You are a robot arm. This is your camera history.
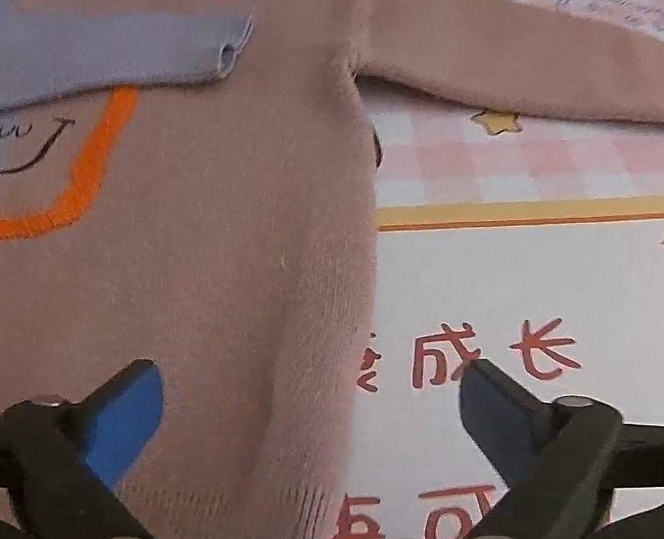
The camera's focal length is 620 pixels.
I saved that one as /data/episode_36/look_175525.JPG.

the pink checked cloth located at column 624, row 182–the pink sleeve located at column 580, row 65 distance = 3.7in
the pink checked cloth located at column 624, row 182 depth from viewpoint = 10.8in
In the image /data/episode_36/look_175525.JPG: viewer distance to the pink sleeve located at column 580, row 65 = 13.0in
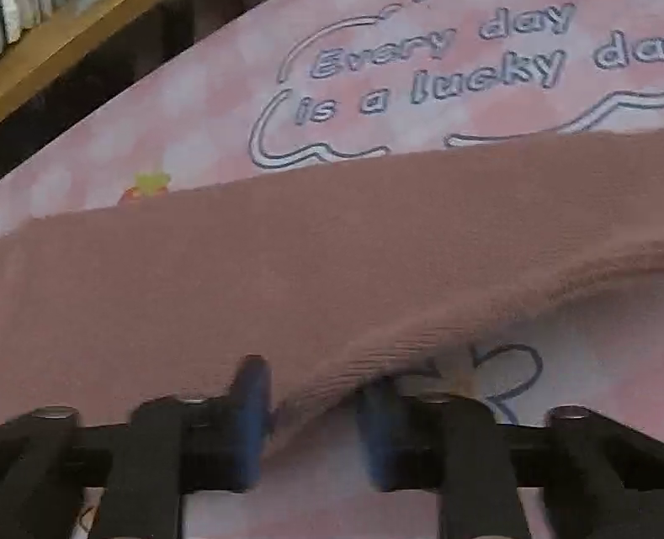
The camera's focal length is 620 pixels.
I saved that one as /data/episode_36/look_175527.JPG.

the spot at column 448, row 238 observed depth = 6.8in
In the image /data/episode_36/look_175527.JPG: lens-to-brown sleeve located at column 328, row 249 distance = 7.6in
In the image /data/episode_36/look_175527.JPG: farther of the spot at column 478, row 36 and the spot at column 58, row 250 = The spot at column 58, row 250
